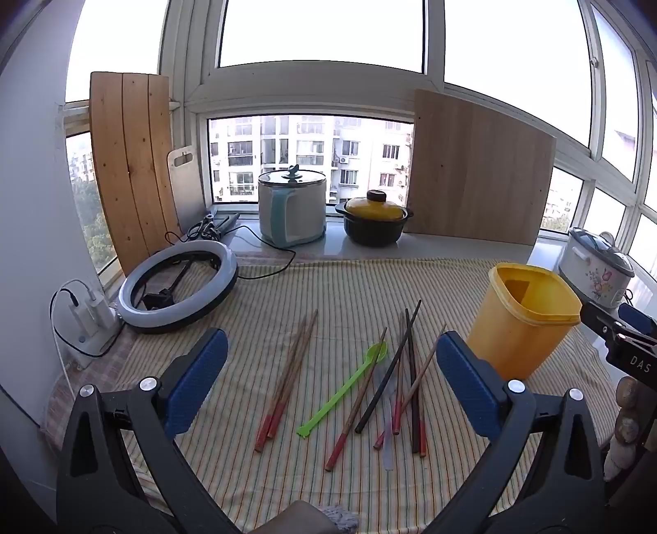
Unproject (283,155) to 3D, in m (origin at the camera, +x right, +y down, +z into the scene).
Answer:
(-0.138, -0.312, 0.712)

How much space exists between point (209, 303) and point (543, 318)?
434 mm

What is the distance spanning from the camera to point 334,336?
36.1 cm

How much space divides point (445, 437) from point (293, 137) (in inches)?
30.38

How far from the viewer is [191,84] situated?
516 mm

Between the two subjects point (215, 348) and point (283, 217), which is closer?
point (215, 348)

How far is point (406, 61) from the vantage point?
532 millimetres

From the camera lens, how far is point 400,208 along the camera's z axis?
2.071 feet

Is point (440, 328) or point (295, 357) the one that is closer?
point (295, 357)

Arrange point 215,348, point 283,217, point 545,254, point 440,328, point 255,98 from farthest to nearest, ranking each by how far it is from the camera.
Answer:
point 545,254 > point 255,98 > point 283,217 > point 440,328 > point 215,348

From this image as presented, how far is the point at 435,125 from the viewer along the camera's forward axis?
56.9 centimetres

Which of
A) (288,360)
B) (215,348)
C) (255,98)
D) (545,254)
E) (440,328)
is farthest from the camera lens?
(545,254)

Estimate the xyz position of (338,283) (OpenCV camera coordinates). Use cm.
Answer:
(1.9, 4.4, 47.4)

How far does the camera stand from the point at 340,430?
23.5 centimetres

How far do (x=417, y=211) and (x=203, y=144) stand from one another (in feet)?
2.194

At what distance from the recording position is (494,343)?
0.817ft

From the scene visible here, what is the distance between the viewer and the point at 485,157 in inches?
23.58

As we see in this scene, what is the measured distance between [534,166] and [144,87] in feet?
3.664

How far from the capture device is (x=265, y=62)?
518 mm

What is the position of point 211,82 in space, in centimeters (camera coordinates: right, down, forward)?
(-32.9, -49.7, 52.9)

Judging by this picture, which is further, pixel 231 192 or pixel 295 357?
pixel 231 192

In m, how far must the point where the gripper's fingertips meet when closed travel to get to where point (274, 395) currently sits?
0.195

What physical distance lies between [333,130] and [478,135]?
429mm

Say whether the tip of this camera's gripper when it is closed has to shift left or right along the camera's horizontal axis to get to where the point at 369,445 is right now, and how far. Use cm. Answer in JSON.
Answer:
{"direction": "right", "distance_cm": 4.4}

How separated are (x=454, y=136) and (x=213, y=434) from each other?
802 millimetres

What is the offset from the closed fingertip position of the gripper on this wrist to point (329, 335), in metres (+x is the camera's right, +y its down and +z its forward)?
(0.000, 0.077, 0.234)

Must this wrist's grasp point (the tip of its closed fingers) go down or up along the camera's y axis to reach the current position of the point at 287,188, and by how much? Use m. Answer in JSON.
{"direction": "up", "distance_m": 0.186}
